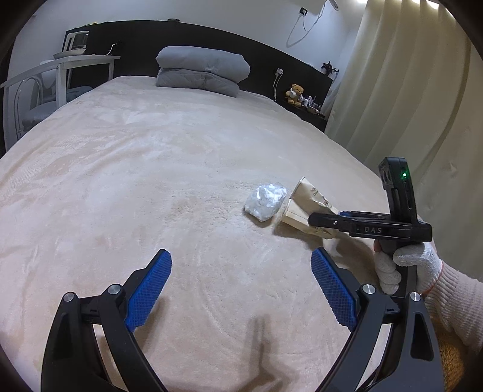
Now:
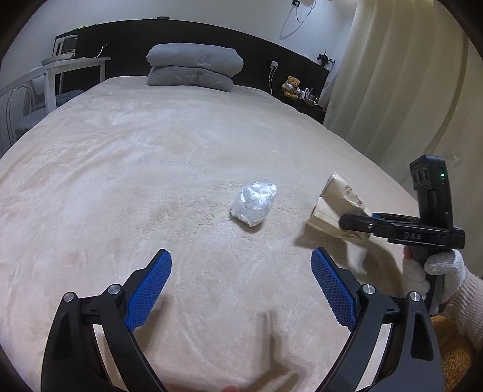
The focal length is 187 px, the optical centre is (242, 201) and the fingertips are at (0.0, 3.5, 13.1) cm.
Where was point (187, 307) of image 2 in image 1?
[207, 286]
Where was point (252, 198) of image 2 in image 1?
[266, 196]
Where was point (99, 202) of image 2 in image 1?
[123, 193]
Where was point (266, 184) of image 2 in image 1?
[278, 187]
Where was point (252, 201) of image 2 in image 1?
[266, 199]
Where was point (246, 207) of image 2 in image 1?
[259, 203]
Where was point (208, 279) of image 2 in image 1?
[224, 263]
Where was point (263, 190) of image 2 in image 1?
[277, 191]
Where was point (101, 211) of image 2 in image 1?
[126, 201]
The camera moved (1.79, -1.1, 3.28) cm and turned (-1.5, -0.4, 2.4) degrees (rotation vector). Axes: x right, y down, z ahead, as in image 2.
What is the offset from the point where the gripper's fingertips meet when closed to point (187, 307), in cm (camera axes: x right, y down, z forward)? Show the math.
In image 1: (207, 286)
Lens distortion: too large to triangulate
Depth by eye ≈ 13.7 cm
Right of the camera ≈ -4.7 cm
Down from the camera ≈ 9.1 cm
Offset = (right, down, depth) - fingertips = (-4.7, 9.1, 13.7) - (0.0, 3.5, 13.1) = (-4.7, 5.6, 0.6) cm
Would the fingertips close on that exact spot? no
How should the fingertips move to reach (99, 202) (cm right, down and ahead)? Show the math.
In image 1: (123, 193)
Lens distortion: too large to triangulate
Depth by eye ≈ 18.3 cm
Right of the camera ≈ -17.9 cm
Down from the camera ≈ 0.1 cm
Offset = (right, down, depth) - fingertips = (-17.9, 0.1, 18.3) - (0.0, 3.5, 13.1) = (-17.9, -3.4, 5.2) cm
Would the fingertips close on that exact spot? no
